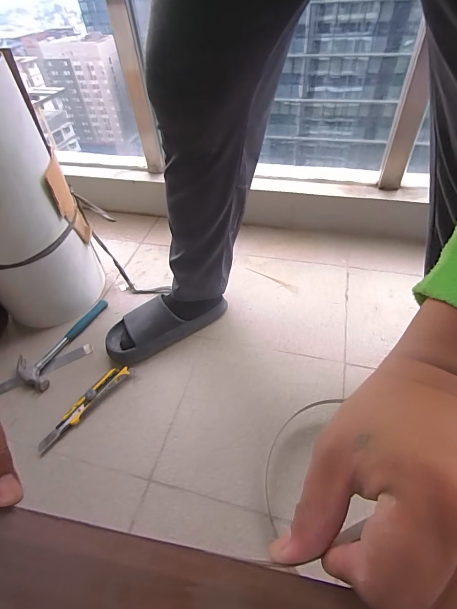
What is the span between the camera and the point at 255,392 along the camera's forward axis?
634mm

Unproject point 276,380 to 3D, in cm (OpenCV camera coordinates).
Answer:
(9.6, 15.1, 64.6)

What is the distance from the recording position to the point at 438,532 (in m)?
0.112

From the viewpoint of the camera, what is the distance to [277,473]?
1.729 feet

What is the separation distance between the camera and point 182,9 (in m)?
0.370

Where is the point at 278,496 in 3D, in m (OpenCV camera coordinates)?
(0.079, 0.300, 0.504)

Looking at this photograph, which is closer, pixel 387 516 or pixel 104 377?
pixel 387 516

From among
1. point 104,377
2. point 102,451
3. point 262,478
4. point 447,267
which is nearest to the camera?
point 447,267

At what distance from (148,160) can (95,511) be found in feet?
2.931

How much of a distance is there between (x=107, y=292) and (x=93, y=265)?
8.0 cm

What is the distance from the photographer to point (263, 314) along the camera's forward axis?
76.3 centimetres

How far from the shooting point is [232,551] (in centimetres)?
46.5

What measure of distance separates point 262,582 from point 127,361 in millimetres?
571

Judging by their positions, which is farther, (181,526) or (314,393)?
(314,393)

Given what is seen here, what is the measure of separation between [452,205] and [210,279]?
41.5 cm

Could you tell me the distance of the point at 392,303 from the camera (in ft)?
2.479

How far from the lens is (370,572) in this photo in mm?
120

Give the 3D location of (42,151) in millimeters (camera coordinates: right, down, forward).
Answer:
(-352, -289, 612)

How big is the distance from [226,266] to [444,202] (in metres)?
0.398

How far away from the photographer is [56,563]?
0.561 ft

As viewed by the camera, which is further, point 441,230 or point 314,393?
point 314,393

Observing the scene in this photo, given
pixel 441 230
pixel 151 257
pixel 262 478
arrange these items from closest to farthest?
pixel 441 230, pixel 262 478, pixel 151 257

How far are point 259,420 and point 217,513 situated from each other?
162 millimetres
